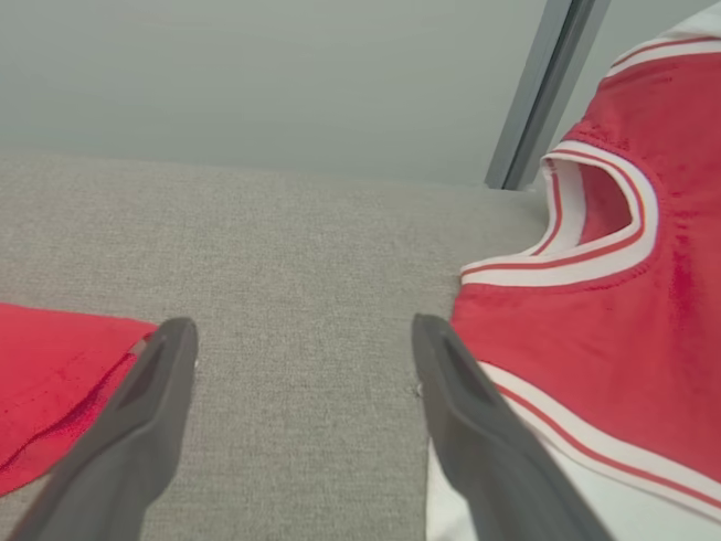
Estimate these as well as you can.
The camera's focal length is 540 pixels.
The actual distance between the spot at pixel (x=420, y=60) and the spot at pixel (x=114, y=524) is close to 23.3 inches.
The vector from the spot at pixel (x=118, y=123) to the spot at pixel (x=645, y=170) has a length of 19.7 inches.
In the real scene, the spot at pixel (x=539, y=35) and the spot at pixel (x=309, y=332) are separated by 20.3 inches, point to point.
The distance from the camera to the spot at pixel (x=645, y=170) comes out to 11.5 inches.
